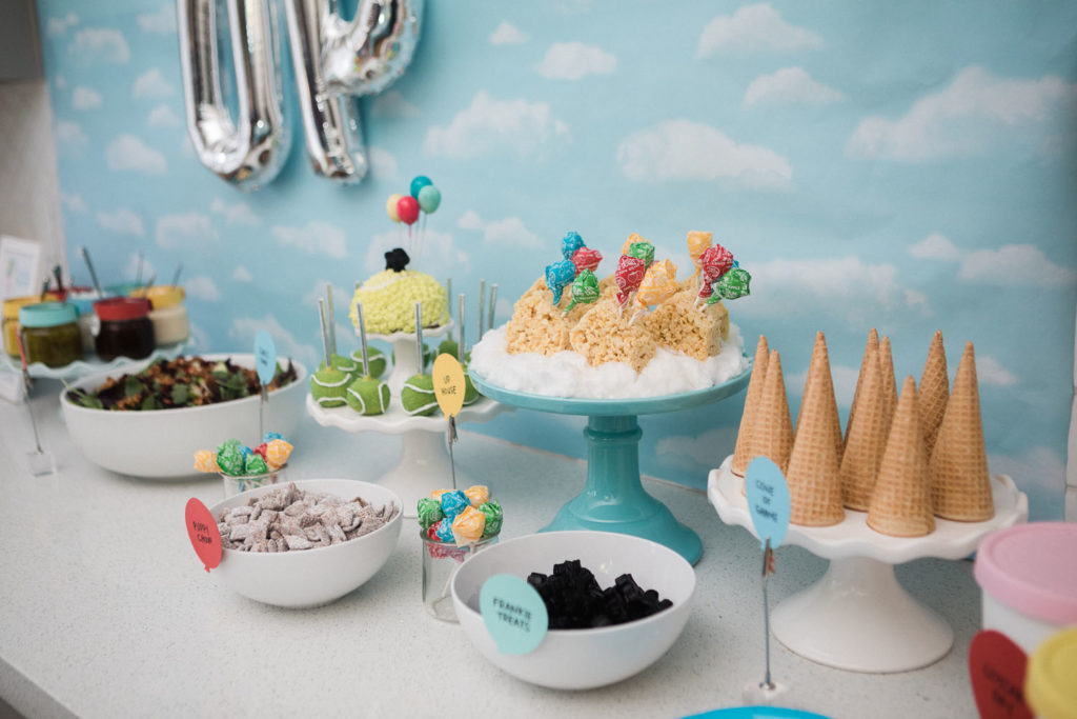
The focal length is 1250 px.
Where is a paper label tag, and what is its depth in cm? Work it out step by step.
Location: (767, 500)
Edge pixels: (759, 457), (775, 547)
Span in pixels = √((775 − 759)² + (547 − 457)²) = 91 px
Physical span ≈ 5.9 cm
Distance = focal length × physical span ÷ span in pixels = 1250 × 5.9 ÷ 91 = 81.0 cm
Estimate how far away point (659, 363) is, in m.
0.960
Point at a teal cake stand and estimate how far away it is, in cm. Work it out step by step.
Location: (617, 461)
Edge pixels: (473, 373), (702, 552)
Span in pixels = √((702 − 473)² + (552 − 373)²) = 291 px
Physical span ≈ 24.1 cm
Distance = focal length × physical span ÷ span in pixels = 1250 × 24.1 ÷ 291 = 103.5 cm
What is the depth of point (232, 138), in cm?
150.2
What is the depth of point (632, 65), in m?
1.140
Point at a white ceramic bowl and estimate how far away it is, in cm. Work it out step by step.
Location: (177, 425)
Edge pixels: (74, 439), (302, 406)
Span in pixels = √((302 − 74)² + (439 − 406)²) = 230 px
Physical span ≈ 22.5 cm
Distance = focal length × physical span ÷ span in pixels = 1250 × 22.5 ÷ 230 = 122.3 cm
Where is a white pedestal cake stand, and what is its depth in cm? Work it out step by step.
Location: (866, 582)
Edge pixels: (722, 520), (1025, 520)
Span in pixels = 1025 − 722 = 303 px
Physical span ≈ 21.2 cm
Distance = focal length × physical span ÷ span in pixels = 1250 × 21.2 ÷ 303 = 87.5 cm
